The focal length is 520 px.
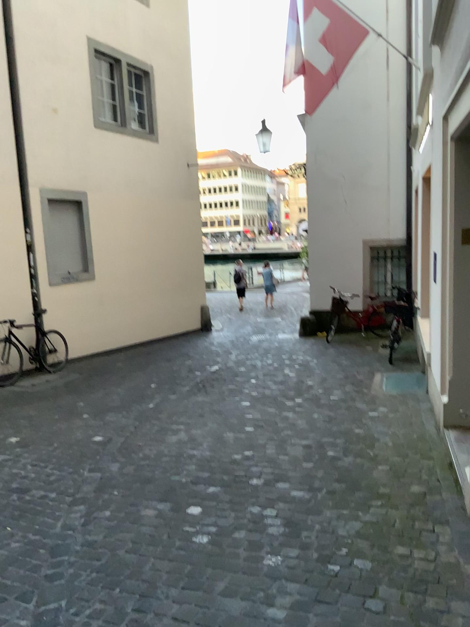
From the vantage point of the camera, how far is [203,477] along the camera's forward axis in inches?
139

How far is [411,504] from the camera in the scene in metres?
2.96

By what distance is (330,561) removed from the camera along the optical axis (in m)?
2.42

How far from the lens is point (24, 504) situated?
10.9ft

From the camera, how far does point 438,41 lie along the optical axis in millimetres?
3629

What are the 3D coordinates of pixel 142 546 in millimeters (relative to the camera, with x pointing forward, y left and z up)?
(2691, 476, -1240)

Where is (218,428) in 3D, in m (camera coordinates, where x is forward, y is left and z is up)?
(4.59, 0.14, -1.08)

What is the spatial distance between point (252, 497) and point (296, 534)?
0.53 m

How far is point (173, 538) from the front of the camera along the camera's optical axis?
273cm

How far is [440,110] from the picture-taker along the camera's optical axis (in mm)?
3896

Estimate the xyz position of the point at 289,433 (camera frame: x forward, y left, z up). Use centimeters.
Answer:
(436, -46, -106)

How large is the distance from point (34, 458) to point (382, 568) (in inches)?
113

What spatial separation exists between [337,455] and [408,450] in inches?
20.7

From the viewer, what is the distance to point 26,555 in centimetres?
270

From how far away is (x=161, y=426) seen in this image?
4.75m

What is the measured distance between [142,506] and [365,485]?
4.55ft
